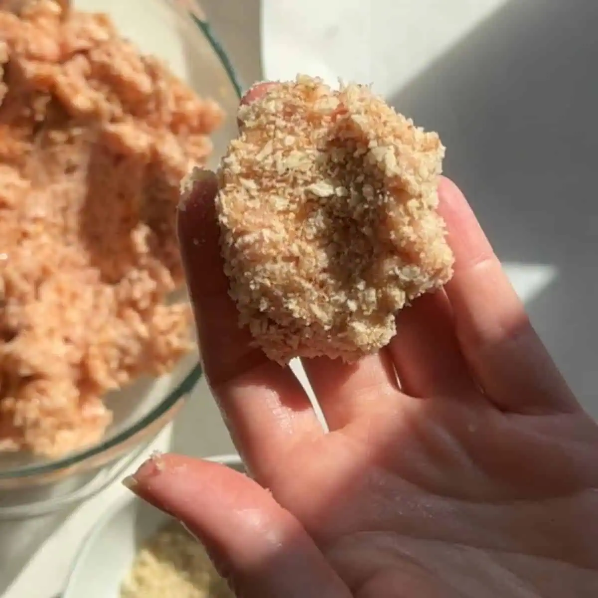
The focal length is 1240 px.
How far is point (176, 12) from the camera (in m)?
0.364
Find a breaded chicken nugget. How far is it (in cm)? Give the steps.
Location: (329, 219)
Opposite edges: (329, 87), (329, 355)
Span in pixels = 355 − 87 = 268 px
Physical span ≈ 6.0 cm
Distance from the camera = focal length × physical span / span in pixels = 1240 × 6.0 / 268 = 27.8 cm
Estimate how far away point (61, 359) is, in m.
0.321
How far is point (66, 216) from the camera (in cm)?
33.5
